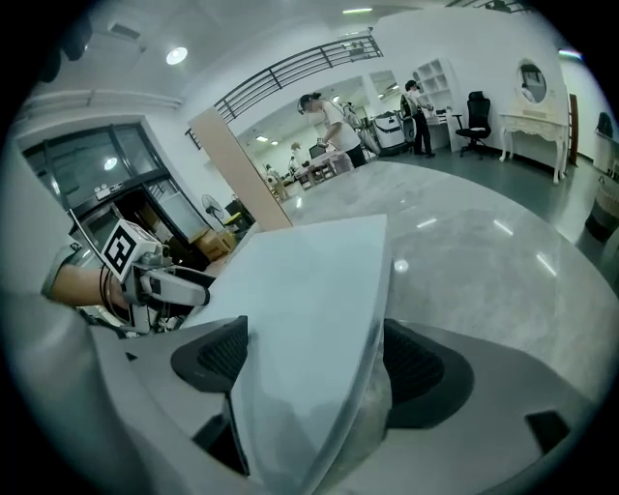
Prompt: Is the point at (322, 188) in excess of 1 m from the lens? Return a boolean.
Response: false

